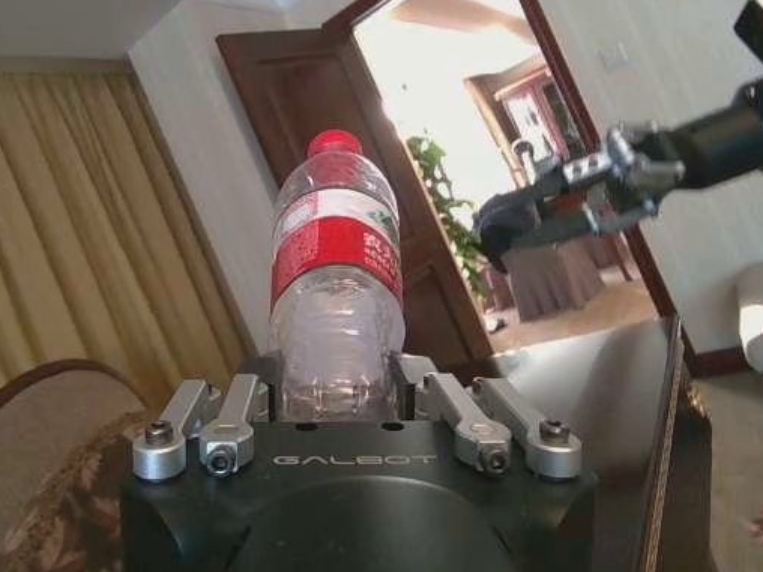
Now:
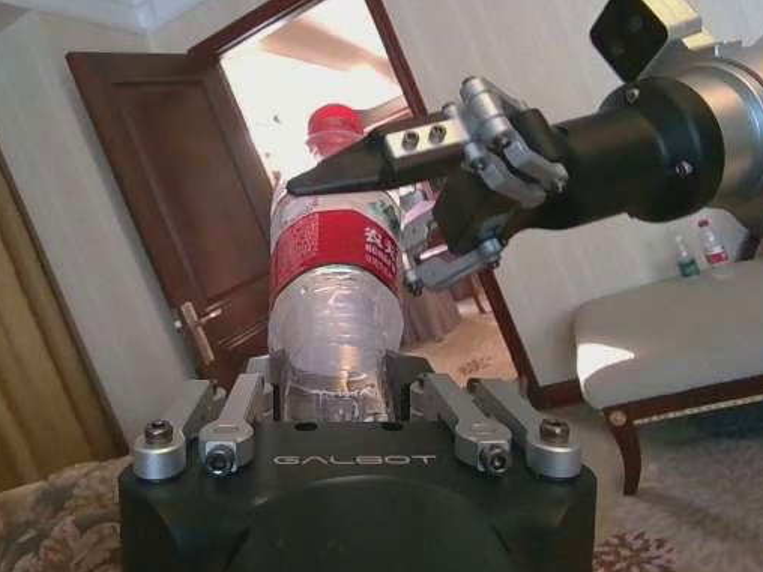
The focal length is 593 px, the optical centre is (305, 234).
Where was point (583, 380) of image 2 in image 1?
[746, 345]
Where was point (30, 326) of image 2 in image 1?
[188, 287]
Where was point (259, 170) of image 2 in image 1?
[393, 137]
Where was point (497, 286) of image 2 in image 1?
[649, 251]
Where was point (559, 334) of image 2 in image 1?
[719, 298]
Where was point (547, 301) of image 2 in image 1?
[704, 263]
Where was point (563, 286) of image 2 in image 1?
[724, 247]
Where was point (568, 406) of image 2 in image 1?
[726, 374]
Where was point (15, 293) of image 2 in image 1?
[174, 257]
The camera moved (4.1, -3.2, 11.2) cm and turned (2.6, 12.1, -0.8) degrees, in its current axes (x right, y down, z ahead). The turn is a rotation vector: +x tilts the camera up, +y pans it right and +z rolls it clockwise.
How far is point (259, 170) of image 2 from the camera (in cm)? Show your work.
In image 1: (393, 137)
Lens distortion: small
Without the rotation = (393, 137) rotated by (-2.6, -12.1, 0.8) degrees = (268, 166)
Parallax in x = 268 - 259 = 9 px, too small to triangulate
Estimated depth ~ 271.4 cm
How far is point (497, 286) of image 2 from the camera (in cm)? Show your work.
In image 1: (649, 251)
Lens distortion: small
Without the rotation = (649, 251) rotated by (-2.6, -12.1, 0.8) degrees = (498, 279)
Parallax in y = 279 - 286 = -7 px, too small to triangulate
Estimated depth ~ 246.7 cm
